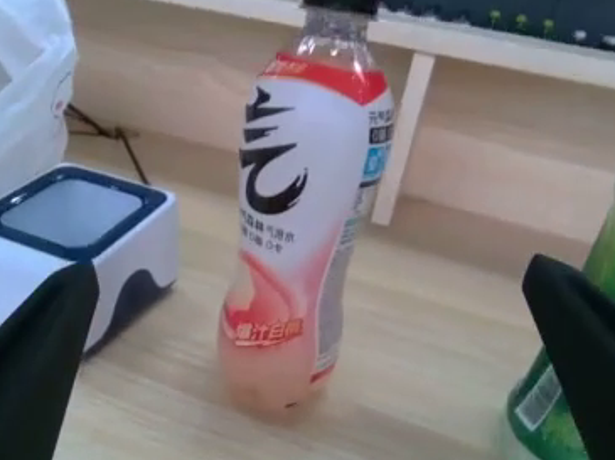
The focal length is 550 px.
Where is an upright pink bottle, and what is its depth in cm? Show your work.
Location: (302, 248)
Edge pixels: (240, 194), (365, 211)
Span in pixels = sqrt((365 - 240)^2 + (211 - 194)^2) = 126 px
True span: about 5.6 cm
Depth = focal length * true span / span in pixels = 550 * 5.6 / 126 = 24.4 cm
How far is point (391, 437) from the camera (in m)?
0.304
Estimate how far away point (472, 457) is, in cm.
30.1
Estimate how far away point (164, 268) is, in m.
0.365
